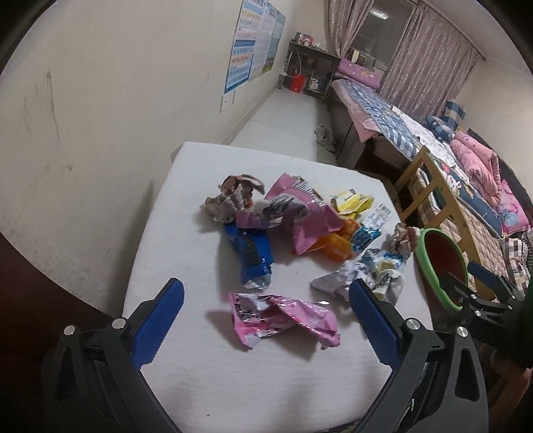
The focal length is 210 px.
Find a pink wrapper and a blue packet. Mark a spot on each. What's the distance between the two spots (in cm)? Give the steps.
Pink wrapper: pixel (283, 316), depth: about 23.4 cm
Blue packet: pixel (252, 251), depth: about 24.4 cm
Gap in the image plane: about 8.9 cm
Depth gap = 24.4 - 23.4 = 1.0 cm
Straight-line distance = sqrt(gap in the image plane^2 + depth gap^2) = sqrt(8.9^2 + 1.0^2) = 9.0 cm
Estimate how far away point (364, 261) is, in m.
0.325
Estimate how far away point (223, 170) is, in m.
0.395
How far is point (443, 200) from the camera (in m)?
0.647
